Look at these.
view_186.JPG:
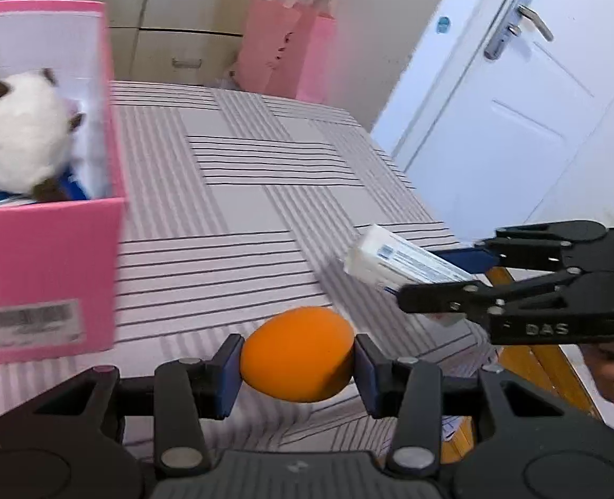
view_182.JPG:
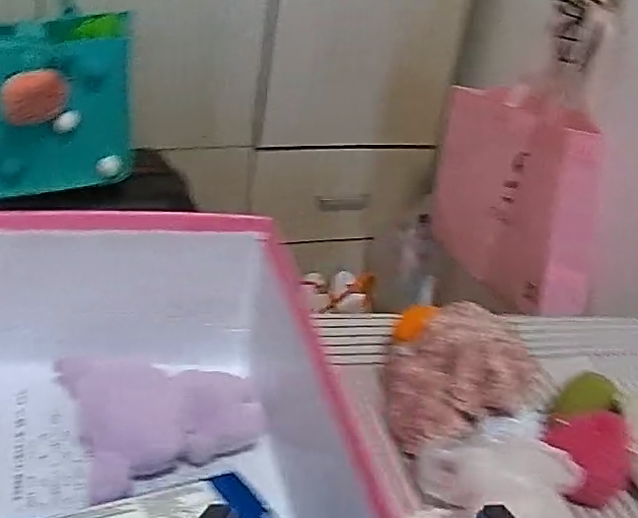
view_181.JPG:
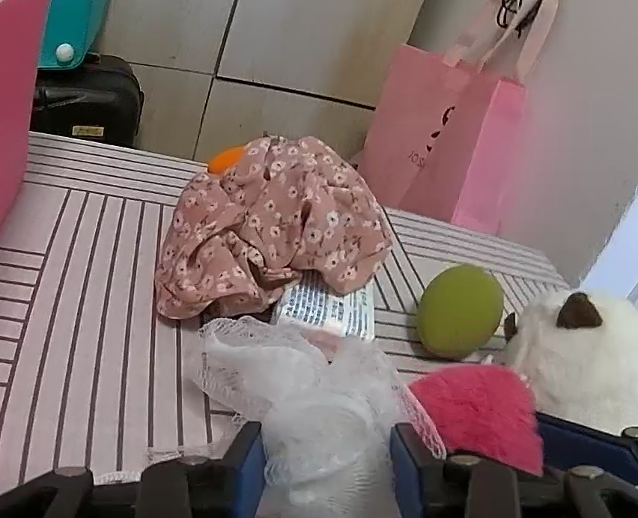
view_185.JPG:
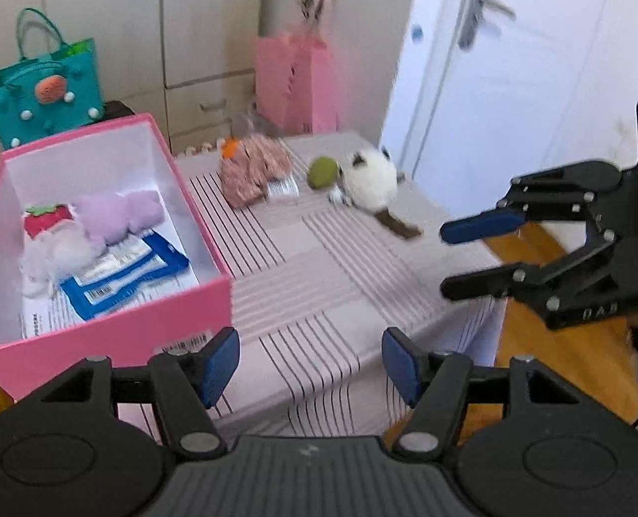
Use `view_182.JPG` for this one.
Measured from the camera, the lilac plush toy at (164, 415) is 390 mm away.
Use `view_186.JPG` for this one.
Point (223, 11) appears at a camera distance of 1017 mm.
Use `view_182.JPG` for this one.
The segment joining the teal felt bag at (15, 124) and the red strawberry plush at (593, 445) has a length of 748 mm.
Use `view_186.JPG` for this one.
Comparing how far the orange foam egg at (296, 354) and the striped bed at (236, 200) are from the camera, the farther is the striped bed.
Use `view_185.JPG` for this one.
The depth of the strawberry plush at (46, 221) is 345 mm.
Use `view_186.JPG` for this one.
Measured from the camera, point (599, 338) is 154 mm away.
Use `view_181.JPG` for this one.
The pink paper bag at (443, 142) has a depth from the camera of 757 mm.
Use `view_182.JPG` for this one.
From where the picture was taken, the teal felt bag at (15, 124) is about 849 mm away.
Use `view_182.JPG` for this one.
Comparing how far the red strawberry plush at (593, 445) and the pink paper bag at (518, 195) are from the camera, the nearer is the red strawberry plush.
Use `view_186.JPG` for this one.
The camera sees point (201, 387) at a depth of 102 mm.
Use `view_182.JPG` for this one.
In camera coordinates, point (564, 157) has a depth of 870 mm.
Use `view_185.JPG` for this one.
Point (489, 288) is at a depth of 188 mm.
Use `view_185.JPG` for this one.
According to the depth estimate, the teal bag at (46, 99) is 645 mm from the camera.
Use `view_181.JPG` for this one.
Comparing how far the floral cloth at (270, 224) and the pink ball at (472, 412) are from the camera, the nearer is the pink ball.
